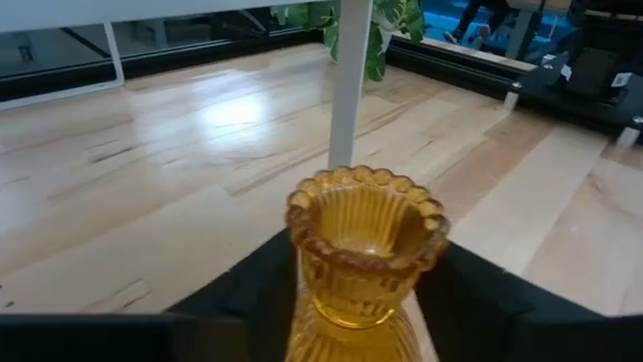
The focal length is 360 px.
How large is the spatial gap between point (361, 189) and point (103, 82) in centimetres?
38.1

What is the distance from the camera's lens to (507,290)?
66mm

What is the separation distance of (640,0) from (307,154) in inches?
12.07

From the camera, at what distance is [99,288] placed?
0.175 m

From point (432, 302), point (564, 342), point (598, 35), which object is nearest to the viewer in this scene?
point (564, 342)

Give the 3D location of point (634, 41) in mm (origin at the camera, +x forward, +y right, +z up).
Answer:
(315, 279, 124)

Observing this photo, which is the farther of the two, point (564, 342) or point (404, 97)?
point (404, 97)

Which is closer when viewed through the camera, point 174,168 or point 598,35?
point 174,168

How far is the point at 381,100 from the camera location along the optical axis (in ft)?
1.283

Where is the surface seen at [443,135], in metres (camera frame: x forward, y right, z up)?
(0.333, 0.113, 0.042)

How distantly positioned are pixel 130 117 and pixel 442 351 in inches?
13.00

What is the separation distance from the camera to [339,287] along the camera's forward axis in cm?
8.5

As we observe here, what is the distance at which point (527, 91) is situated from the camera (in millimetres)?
374

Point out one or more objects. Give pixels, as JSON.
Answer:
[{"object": "amber ribbed glass candle holder", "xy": [365, 240]}]

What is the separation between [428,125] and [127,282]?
0.931 feet

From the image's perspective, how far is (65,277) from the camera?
179mm

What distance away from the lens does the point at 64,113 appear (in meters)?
0.328

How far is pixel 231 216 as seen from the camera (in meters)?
0.225
